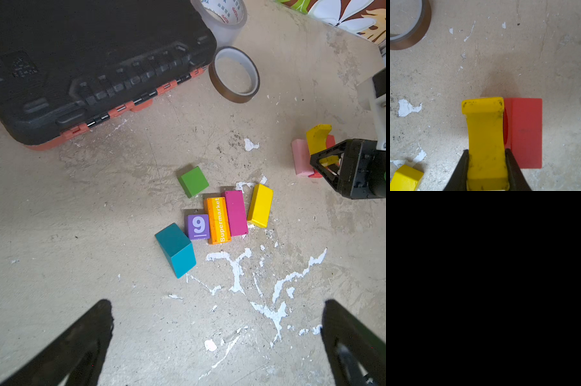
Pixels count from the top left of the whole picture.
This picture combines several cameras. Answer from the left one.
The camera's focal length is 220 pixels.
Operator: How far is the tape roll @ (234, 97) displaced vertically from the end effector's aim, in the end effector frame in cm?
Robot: Looks like 5.6 cm up.
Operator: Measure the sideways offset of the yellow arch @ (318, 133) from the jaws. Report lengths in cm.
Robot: Roughly 17.3 cm right.
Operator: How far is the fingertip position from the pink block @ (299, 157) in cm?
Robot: My estimate: 34.5 cm.
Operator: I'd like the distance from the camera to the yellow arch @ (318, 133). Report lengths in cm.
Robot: Maybe 36.3 cm.
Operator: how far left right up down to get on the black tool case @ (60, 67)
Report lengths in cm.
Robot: Adjust 15.0 cm left and 9.3 cm up.
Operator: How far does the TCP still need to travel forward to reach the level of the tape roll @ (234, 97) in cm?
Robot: The tape roll @ (234, 97) is 32.3 cm ahead.
